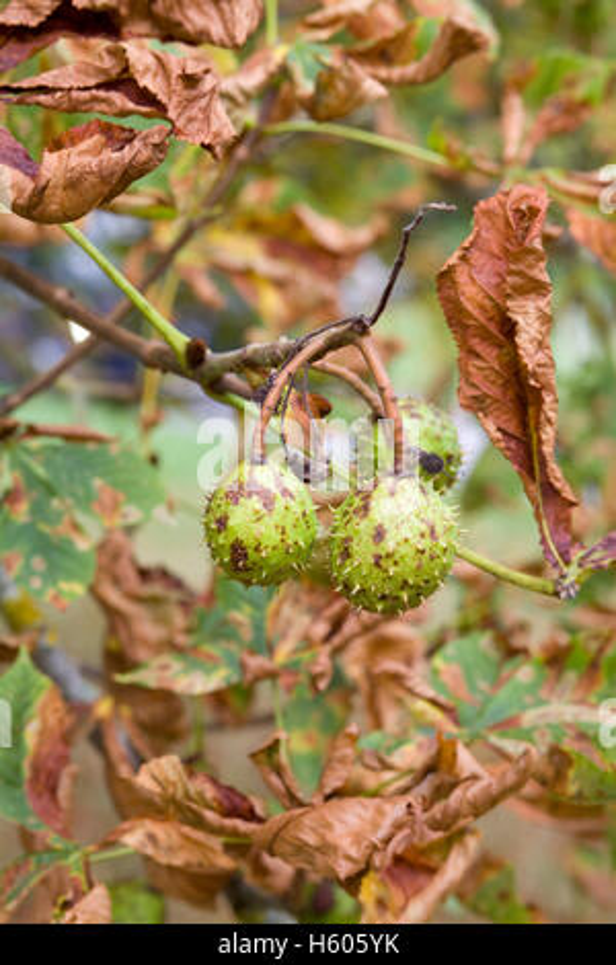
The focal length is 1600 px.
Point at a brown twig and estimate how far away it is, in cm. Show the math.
Position in the image: (385, 397)
Endpoints: (366, 335), (401, 471)
Size in pixels = √((401 - 366)² + (471 - 335)²) = 140 px
True size ≈ 4.6 cm
Depth = focal length × true size / size in pixels = 1600 × 4.6 / 140 = 52.6 cm
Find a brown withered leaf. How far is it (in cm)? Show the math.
Position in the image: (512, 350)
Endpoints: (487, 202), (561, 571)
Size in pixels = √((561 - 487)² + (571 - 202)²) = 376 px
True size ≈ 13.4 cm
Depth = focal length × true size / size in pixels = 1600 × 13.4 / 376 = 57.0 cm
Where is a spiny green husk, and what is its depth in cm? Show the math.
Position in the image: (393, 545)
Endpoints: (358, 606), (428, 485)
Size in pixels = √((428 - 358)² + (606 - 485)²) = 140 px
True size ≈ 4.7 cm
Depth = focal length × true size / size in pixels = 1600 × 4.7 / 140 = 53.7 cm
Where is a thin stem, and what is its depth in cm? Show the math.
Position in the image: (362, 138)
Endpoints: (267, 126), (450, 165)
Size in pixels = √((450 - 267)² + (165 - 126)²) = 187 px
True size ≈ 8.8 cm
Depth = focal length × true size / size in pixels = 1600 × 8.8 / 187 = 75.3 cm
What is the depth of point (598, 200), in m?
0.746
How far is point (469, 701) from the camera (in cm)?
70.7
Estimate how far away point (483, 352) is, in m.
0.576
